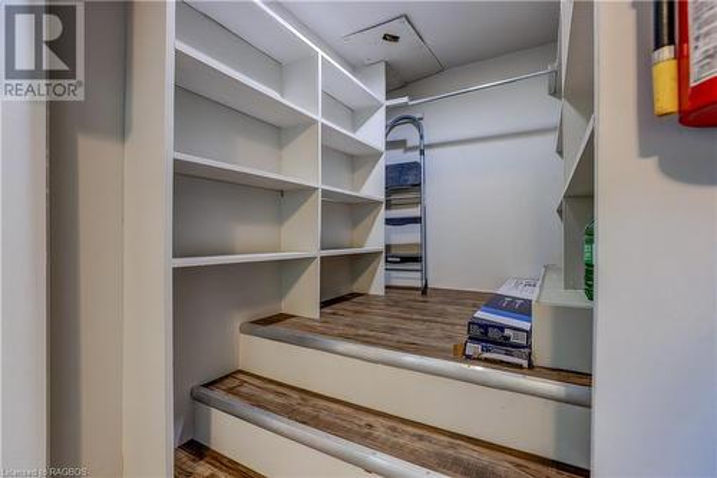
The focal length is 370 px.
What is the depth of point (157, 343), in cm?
94.0
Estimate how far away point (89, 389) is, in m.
0.956
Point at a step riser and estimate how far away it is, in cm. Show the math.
Pixel: (429, 398)
Opposite edges: (240, 352), (587, 441)
Span in pixels = sqrt((587 - 240)**2 + (441 - 352)**2) = 358 px
Actual span ~ 98.0 cm
Depth = focal length * actual span / span in pixels = 370 * 98.0 / 358 = 101.3 cm
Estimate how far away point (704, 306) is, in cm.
55.2
